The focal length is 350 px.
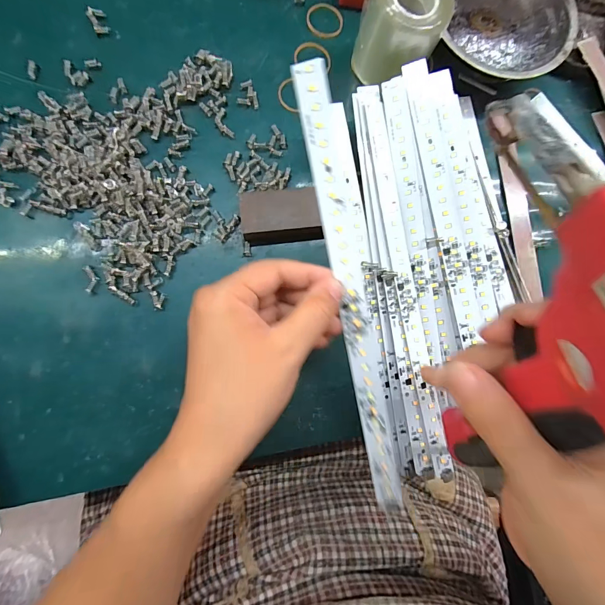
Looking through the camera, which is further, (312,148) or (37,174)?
(37,174)

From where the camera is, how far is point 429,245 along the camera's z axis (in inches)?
10.42

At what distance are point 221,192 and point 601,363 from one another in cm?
25.3

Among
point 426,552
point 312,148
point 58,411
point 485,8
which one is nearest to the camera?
point 312,148

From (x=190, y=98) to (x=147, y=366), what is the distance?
211 millimetres

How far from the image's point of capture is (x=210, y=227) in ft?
0.890

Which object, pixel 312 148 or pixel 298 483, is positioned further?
pixel 298 483

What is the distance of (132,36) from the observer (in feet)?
0.916

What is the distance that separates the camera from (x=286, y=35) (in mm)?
296

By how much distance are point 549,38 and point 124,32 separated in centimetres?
36.5

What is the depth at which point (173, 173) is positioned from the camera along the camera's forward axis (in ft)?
0.875

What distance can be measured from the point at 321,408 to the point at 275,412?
0.293 ft

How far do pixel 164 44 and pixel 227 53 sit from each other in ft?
0.165

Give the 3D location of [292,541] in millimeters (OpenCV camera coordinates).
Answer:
(-7, 184, 271)

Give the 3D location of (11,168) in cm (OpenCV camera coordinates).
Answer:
(-21.1, -9.8, 25.6)

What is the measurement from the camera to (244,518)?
0.981 ft

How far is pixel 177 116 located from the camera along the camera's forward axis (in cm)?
27.3

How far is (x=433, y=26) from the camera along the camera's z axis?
0.239m

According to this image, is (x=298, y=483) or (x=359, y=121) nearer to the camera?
(x=359, y=121)

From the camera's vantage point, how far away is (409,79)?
0.832ft

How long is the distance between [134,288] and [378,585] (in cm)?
28.0

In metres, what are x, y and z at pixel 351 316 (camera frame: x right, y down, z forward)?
(0.031, 0.008, 0.220)

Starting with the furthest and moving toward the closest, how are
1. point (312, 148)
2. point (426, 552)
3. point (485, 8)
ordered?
1. point (485, 8)
2. point (426, 552)
3. point (312, 148)
